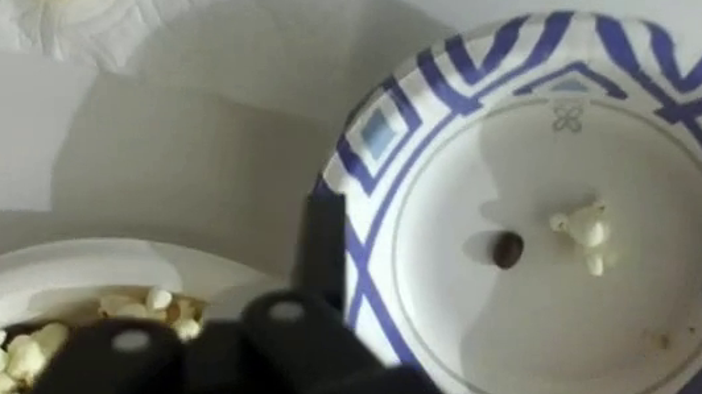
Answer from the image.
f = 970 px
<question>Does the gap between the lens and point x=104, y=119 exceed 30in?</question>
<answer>no</answer>
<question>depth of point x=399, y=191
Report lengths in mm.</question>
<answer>The depth is 284mm.</answer>
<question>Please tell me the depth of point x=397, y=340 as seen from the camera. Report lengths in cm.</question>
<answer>Close to 29.8cm.</answer>
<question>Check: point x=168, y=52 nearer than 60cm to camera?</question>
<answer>yes</answer>
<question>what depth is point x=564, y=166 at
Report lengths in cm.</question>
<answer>It's 28.3cm away.</answer>
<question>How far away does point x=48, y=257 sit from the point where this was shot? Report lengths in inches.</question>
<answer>That's 12.5in.</answer>
